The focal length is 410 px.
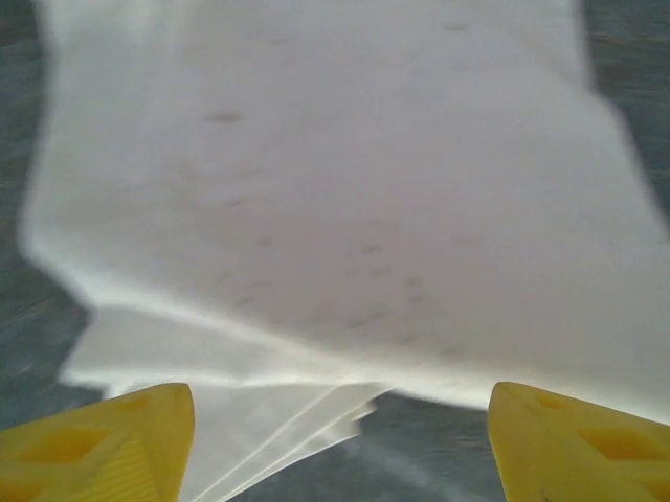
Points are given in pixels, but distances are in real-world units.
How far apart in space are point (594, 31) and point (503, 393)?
14.9 cm

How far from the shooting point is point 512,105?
0.161m

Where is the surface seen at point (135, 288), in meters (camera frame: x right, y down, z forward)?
(-0.094, 0.019, 0.189)

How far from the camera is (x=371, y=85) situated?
174mm

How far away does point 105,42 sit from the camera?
0.672 feet

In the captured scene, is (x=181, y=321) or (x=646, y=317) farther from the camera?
(x=181, y=321)

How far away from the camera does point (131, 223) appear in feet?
0.633

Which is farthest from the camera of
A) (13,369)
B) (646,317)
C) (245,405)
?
(13,369)

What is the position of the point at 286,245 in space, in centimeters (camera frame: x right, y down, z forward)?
(-2.3, -0.1, 17.6)

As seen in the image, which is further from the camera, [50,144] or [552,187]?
[50,144]

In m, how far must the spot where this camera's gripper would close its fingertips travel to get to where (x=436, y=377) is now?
0.076

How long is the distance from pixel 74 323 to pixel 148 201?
0.069 meters

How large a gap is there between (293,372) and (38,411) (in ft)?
0.431

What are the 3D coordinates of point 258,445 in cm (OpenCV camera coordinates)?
(-3.4, 8.3, 17.1)

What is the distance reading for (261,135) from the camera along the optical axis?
0.183 metres

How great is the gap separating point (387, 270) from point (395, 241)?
1.2 cm

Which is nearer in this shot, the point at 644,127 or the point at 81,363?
the point at 644,127

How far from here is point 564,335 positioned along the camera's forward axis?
5.91 inches

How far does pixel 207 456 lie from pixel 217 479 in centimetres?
1.0

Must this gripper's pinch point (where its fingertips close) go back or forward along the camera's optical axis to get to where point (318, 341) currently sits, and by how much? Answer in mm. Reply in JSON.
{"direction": "forward", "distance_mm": 76}

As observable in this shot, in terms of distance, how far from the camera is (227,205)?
0.183 m

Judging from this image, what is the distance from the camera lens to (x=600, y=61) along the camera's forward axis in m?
0.156

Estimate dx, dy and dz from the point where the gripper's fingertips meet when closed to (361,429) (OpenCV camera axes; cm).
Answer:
(0.9, 3.7, 6.9)

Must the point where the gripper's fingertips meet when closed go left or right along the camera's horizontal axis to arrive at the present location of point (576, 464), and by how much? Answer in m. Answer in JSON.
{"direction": "right", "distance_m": 0.035}

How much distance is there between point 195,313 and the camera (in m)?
0.182

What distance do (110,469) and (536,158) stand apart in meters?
0.162

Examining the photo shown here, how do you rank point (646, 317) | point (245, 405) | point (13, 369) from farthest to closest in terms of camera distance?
point (13, 369) > point (245, 405) > point (646, 317)
